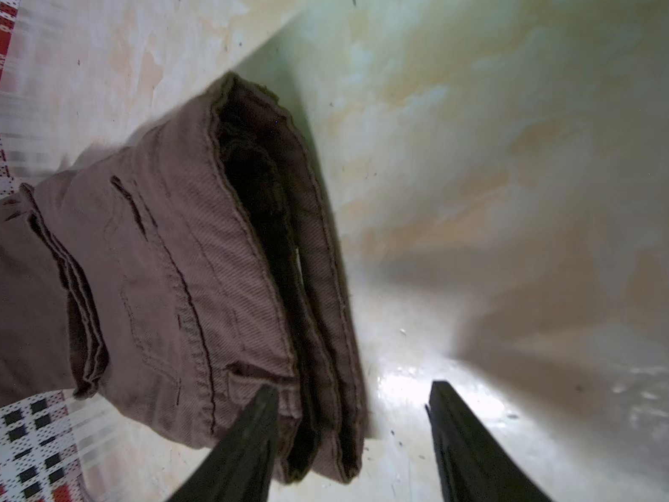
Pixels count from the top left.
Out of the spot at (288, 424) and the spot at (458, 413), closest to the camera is the spot at (458, 413).
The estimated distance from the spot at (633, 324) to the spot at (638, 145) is 5cm.
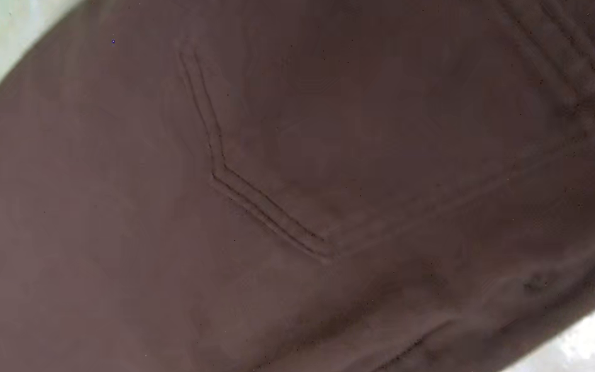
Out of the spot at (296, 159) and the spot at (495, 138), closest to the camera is the spot at (495, 138).
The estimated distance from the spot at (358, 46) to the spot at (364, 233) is 7cm.
